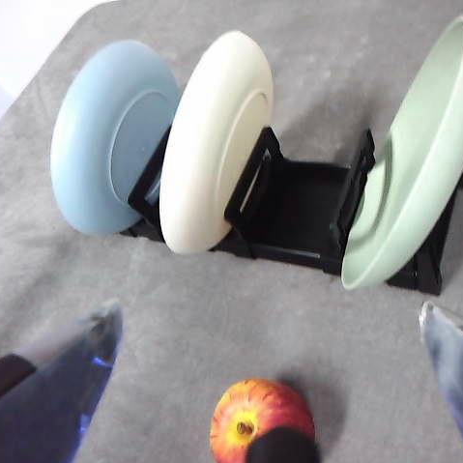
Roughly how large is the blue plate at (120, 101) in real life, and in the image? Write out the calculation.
True size ≈ 18.4 cm
Edge pixels: (77, 229), (140, 42)
Size in pixels = √((140 − 77)² + (229 − 42)²) = 197 px
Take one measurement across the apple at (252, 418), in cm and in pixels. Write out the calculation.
True size ≈ 7.1 cm
Edge pixels: (209, 433), (305, 400)
Size in pixels = √((305 − 209)² + (433 − 400)²) = 102 px
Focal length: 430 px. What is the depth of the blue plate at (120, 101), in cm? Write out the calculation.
Depth = focal length × true size / size in pixels = 430 × 18.4 / 197 = 40.2 cm
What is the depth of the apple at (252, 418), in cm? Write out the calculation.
Depth = focal length × true size / size in pixels = 430 × 7.1 / 102 = 29.9 cm
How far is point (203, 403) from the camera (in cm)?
38.3
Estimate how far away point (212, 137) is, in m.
0.309
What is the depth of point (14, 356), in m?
0.094
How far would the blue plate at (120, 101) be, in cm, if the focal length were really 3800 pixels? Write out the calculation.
Depth = focal length × true size / size in pixels = 3800 × 18.4 / 197 = 354.9 cm
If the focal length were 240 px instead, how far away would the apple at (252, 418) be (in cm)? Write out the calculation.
Depth = focal length × true size / size in pixels = 240 × 7.1 / 102 = 16.7 cm
